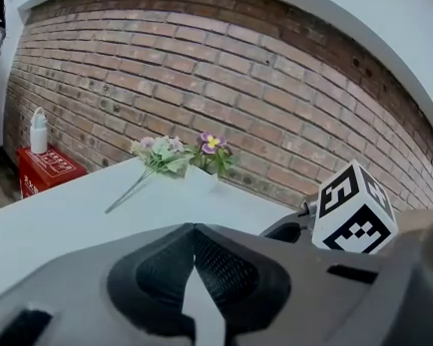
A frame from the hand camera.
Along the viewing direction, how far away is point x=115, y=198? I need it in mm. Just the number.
223
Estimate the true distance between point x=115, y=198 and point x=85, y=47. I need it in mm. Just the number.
773
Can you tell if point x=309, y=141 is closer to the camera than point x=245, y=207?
no
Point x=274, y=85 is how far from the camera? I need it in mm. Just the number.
440
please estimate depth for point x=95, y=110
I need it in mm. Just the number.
475
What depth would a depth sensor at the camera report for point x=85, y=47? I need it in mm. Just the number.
385
